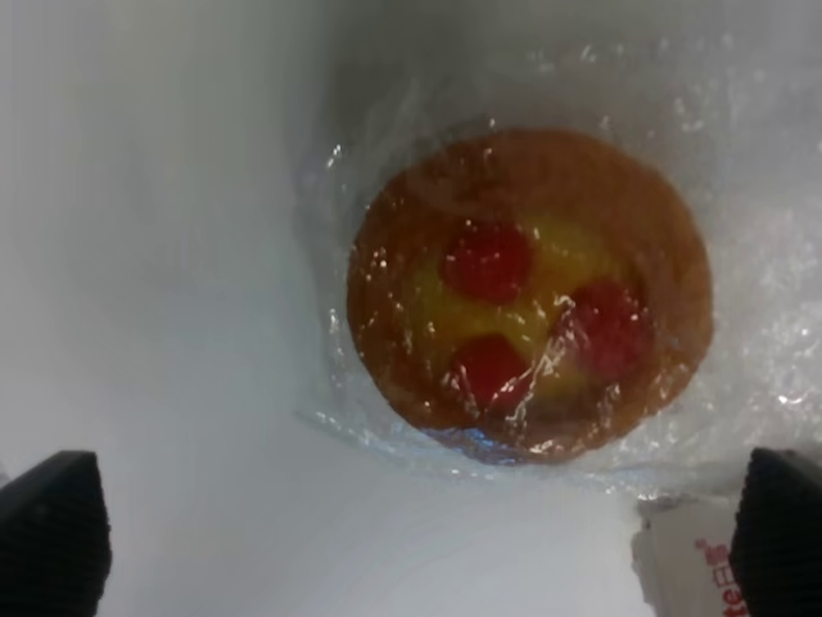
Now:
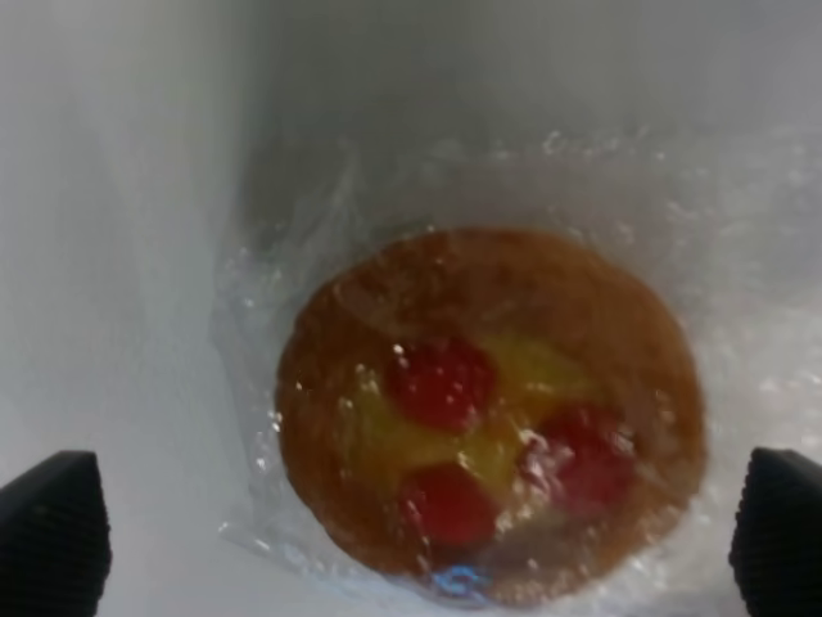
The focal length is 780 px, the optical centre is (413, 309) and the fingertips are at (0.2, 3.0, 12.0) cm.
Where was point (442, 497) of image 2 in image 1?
[486, 360]
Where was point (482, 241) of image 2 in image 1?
[527, 138]
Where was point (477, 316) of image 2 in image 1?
[521, 200]
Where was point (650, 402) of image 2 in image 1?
[665, 273]
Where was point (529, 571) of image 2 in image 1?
[558, 426]
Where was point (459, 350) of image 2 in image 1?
[505, 229]
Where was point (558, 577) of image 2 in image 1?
[583, 431]
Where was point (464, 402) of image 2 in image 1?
[507, 275]
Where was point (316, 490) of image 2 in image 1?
[382, 356]
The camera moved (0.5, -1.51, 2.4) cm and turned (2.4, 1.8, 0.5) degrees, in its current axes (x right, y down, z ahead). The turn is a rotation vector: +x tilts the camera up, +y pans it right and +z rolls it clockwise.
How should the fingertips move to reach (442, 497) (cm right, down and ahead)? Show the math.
Same point in image 1: (486, 360)
Lens distortion: small
Corrected for the turn = (486, 360) rotated by (-2.4, -1.8, -0.5) degrees = (462, 392)
Shift in y = 392 - 497 = -105 px
Pixels from centre = 392 - 309 = 83 px
Depth = (focal length · move down - pixels from centre · move ahead) / shift = (780 · (-1.51) - 83 · 2.4) / (-105) = (-1177.8 - 199.2) / (-105) = -1377 / (-105) = 13.1 cm
Right of the camera = (x - centre x) · depth / focal length = (442 - 413) · 13.1 / 780 = 0.5 cm
Down from the camera = (y - centre y) · depth / focal length = (497 - 309) · 13.1 / 780 = 3.2 cm
Offset = (right, down, depth) - fingertips = (0.5, 3.2, 13.1) - (0.2, 3.0, 12.0) = (0.3, 0.2, 1.1) cm
Between the fingers? maybe
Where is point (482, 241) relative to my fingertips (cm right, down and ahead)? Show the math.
Same point in image 1: (527, 138)
Lens distortion: small
Corrected for the turn = (527, 138) rotated by (-2.4, -1.8, -0.5) degrees = (500, 172)
Shift in y = 172 - 241 = -69 px
Pixels from centre = 172 - 309 = -137 px
Depth = (focal length · move down - pixels from centre · move ahead) / shift = (780 · (-1.51) - (-137) · 2.4) / (-69) = (-1177.8 - (-328.8)) / (-69) = -849 / (-69) = 12.3 cm
Right of the camera = (x - centre x) · depth / focal length = (482 - 413) · 12.3 / 780 = 1.1 cm
Down from the camera = (y - centre y) · depth / focal length = (241 - 309) · 12.3 / 780 = -1.1 cm
Offset = (right, down, depth) - fingertips = (1.1, -1.1, 12.3) - (0.2, 3.0, 12.0) = (0.9, -4.1, 0.3) cm
Between the fingers? no
